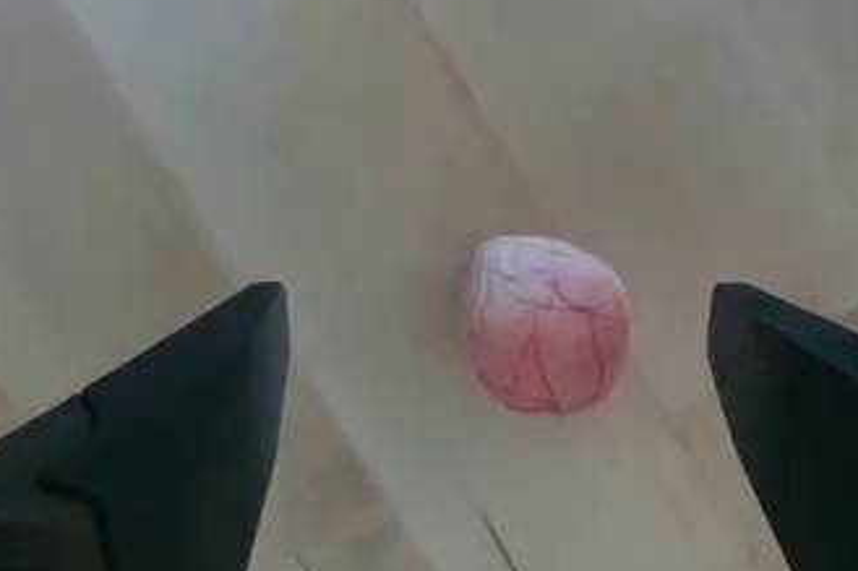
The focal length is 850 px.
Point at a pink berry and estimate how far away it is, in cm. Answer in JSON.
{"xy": [543, 329], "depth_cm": 11.3}
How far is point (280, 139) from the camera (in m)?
0.132
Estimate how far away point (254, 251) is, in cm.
13.4
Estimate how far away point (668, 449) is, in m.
0.134
